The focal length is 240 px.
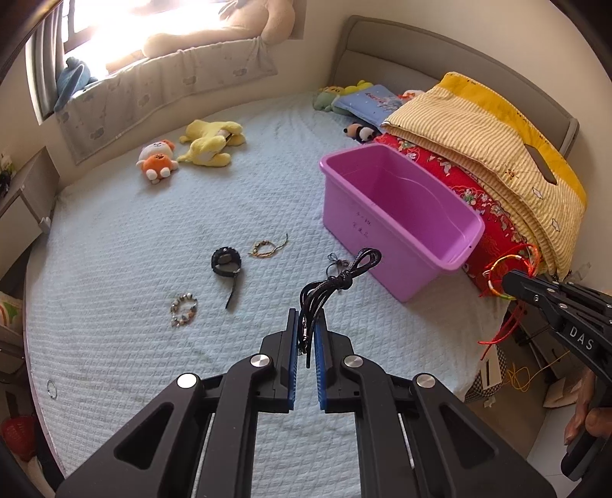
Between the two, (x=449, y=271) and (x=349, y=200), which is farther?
(x=349, y=200)

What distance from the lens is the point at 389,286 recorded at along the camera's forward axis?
0.497m

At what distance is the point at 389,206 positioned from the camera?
0.650 meters

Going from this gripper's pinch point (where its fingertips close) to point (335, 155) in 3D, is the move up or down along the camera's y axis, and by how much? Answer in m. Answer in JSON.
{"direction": "up", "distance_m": 0.259}

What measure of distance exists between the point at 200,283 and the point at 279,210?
283 mm

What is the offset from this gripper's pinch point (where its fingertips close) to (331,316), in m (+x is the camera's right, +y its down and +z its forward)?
(0.050, 0.088, 0.333)

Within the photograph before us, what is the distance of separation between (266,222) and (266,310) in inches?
9.38

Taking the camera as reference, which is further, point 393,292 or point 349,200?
point 393,292

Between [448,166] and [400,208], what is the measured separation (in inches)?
7.41

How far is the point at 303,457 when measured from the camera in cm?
29.7

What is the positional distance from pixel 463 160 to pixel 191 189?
2.563ft

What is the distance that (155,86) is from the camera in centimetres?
68.0

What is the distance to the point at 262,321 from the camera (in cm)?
44.1

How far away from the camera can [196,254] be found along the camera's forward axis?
1.693 ft

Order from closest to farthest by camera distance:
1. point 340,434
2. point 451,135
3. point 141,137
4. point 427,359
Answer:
point 340,434
point 427,359
point 451,135
point 141,137

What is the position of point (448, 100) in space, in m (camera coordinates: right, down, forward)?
(0.483, -0.531, 0.557)

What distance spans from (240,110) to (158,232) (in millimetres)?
835

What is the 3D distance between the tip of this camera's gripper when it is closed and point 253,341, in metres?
0.327

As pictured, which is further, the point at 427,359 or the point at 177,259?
the point at 177,259

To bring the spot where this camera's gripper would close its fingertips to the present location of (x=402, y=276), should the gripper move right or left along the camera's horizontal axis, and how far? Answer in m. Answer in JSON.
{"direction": "right", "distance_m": 0.191}

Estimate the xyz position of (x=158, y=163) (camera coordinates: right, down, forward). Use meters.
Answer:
(-0.484, -0.304, 0.614)

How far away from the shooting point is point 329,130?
37.28 inches

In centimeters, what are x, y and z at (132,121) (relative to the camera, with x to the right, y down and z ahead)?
(-79.1, -61.3, 71.6)

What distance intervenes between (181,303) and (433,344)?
555mm

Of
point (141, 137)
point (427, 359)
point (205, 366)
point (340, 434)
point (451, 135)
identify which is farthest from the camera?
point (141, 137)

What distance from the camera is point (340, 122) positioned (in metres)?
1.020

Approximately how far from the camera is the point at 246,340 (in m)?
0.415
